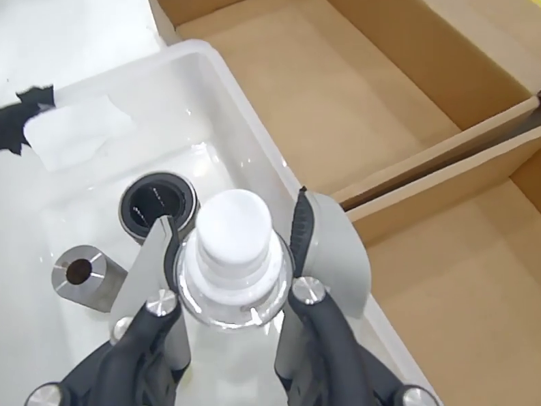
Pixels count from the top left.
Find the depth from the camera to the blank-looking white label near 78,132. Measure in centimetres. It's 24.8 cm away.
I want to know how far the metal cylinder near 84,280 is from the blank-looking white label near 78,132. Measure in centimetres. Around 11.3 cm, point to point.
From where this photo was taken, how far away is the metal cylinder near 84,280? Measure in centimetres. The depth is 22.6 cm.
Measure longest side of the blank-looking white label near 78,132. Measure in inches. It comes to about 2.9 in.
